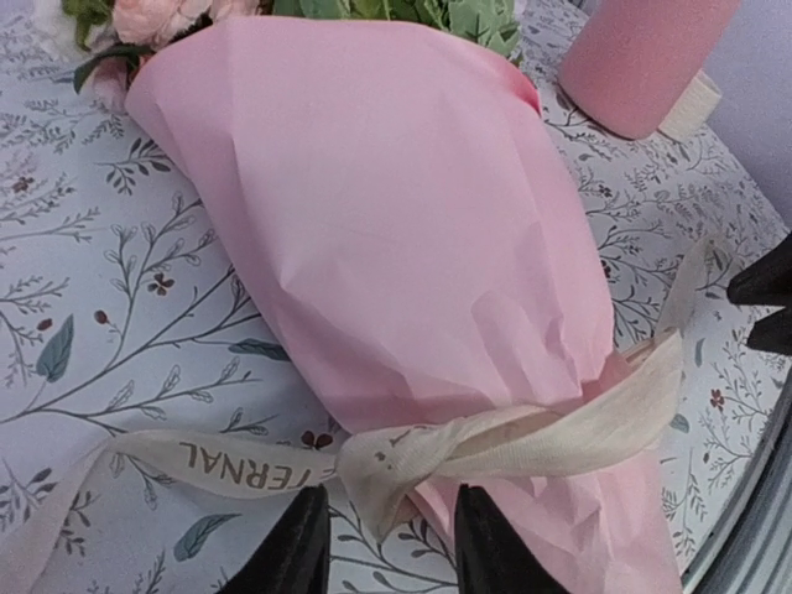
Q1. Placing a thin print of this photo face down on a lightbox and looking down through the paper, which side would the cream ribbon at column 557, row 427 appear on: right or left?
A1. left

Q2. When the cream ribbon at column 557, row 427 is dragged toward the photo's centre, which side of it leads, right or left?
A2. left

